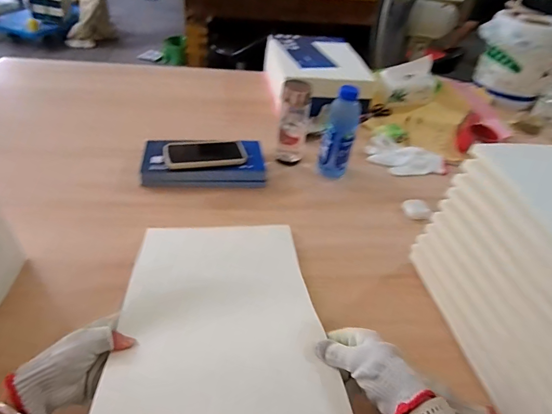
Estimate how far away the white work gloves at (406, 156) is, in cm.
94.1
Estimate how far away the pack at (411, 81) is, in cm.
110.2
